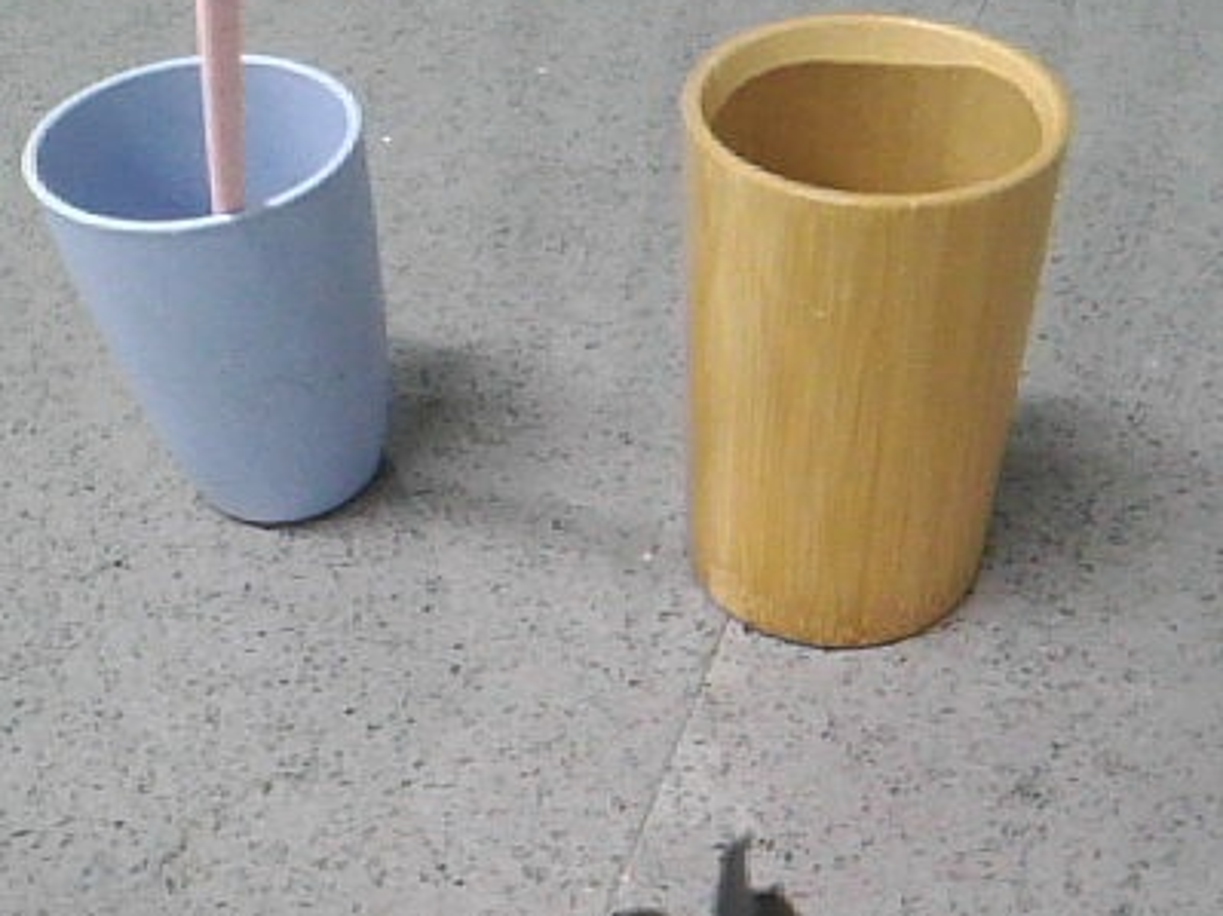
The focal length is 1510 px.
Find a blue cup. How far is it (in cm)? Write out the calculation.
Pixel: (240, 320)
Endpoints: (157, 66), (354, 491)
Apparent size = √((354 − 157)² + (491 − 66)²) = 468 px
Real size ≈ 11.8 cm
Distance = focal length × real size / apparent size = 1510 × 11.8 / 468 = 38.1 cm
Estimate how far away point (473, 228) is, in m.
0.523
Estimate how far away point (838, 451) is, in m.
0.341
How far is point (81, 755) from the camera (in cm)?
37.1
